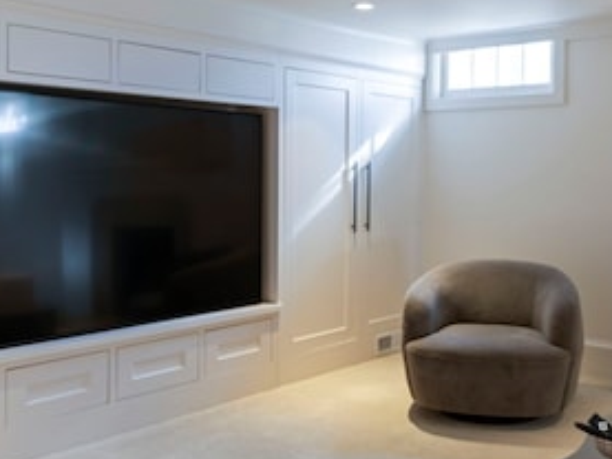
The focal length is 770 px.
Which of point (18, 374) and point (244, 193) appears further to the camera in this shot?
point (244, 193)

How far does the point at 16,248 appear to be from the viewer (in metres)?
3.90

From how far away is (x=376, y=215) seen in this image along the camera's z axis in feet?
18.6

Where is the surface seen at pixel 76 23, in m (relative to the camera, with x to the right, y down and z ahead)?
(-1.12, -1.04, 4.01)

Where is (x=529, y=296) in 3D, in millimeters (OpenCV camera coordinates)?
(1358, 410, 4587)

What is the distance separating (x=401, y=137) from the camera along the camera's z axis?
19.0 feet

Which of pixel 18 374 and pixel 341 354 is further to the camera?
pixel 341 354

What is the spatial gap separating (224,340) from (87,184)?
49.4 inches

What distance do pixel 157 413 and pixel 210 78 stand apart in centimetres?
189

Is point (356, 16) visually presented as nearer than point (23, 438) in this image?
No

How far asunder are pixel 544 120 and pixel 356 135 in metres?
1.33

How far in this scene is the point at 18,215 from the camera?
12.8 ft

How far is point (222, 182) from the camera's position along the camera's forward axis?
15.5 ft

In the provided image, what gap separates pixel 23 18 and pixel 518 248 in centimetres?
345

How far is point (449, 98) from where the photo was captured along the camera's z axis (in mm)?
5769

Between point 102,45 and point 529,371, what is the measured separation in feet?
9.11

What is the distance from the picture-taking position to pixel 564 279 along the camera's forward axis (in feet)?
14.3

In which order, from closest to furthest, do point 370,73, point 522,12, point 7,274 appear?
1. point 7,274
2. point 522,12
3. point 370,73

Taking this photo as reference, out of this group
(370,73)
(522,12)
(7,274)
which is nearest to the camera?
(7,274)

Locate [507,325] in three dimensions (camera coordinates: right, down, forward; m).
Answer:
(1.23, 0.58, 4.62)

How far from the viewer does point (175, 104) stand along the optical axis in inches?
177

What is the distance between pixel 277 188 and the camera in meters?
4.95

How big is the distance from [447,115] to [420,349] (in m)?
2.22
